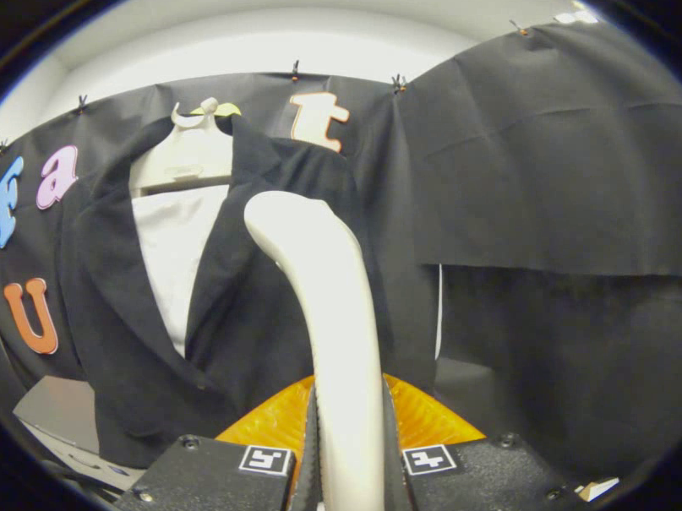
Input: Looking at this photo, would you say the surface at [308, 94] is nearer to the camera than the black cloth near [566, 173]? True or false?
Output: false
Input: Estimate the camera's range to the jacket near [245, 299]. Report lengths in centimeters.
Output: roughly 25.7 centimeters
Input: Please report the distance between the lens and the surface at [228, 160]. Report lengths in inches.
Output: roughly 10.8 inches
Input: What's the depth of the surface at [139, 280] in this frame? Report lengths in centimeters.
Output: roughly 20.8 centimeters
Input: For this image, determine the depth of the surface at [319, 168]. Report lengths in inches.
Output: roughly 12.1 inches
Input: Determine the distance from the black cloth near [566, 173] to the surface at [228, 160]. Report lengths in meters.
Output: roughly 0.561 meters
